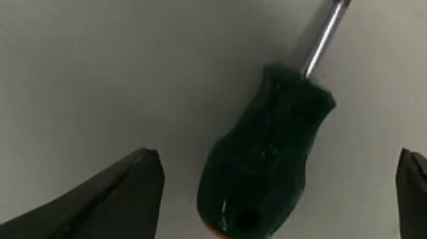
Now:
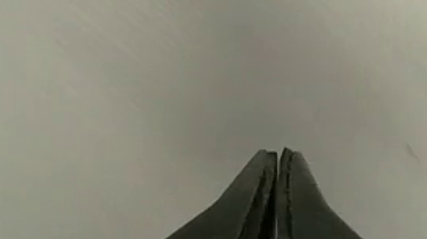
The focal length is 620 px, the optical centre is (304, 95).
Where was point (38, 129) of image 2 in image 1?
out of view
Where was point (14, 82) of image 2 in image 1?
out of view
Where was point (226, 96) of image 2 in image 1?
hidden
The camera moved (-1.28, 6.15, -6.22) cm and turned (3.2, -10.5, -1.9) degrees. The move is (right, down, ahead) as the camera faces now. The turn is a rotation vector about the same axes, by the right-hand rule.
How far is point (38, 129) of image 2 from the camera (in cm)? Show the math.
Same point in image 1: out of view, so can't triangulate
Estimated depth ≈ 30.9 cm
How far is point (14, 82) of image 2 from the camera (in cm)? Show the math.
Same point in image 1: out of view, so can't triangulate
Estimated depth ≈ 30.2 cm
